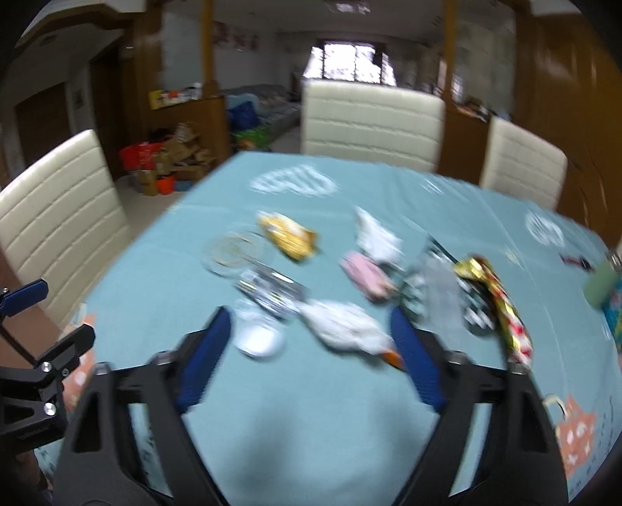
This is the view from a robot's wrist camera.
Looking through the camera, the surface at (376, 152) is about 24 inches away.
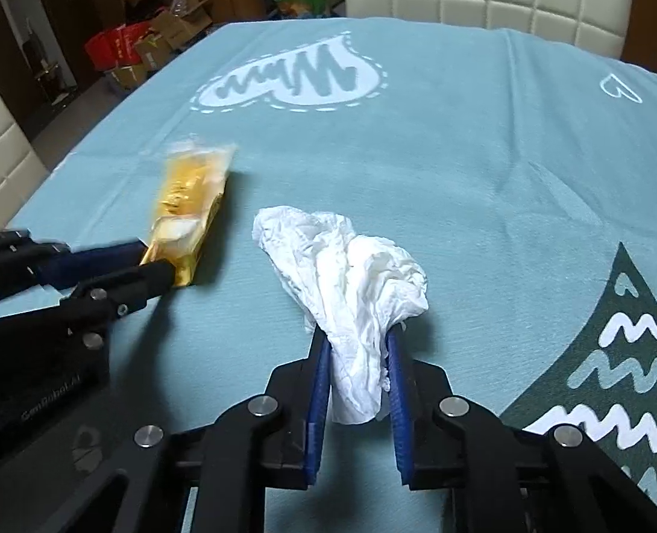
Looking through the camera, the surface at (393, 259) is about 4 inches away.
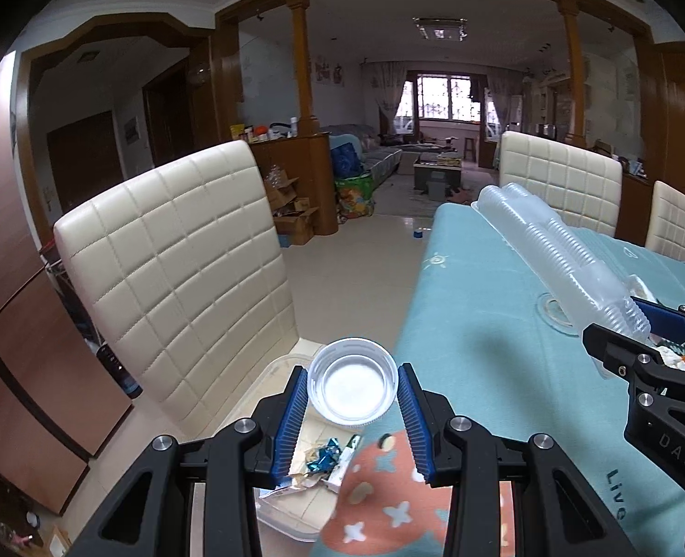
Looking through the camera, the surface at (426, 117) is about 194 inches away.
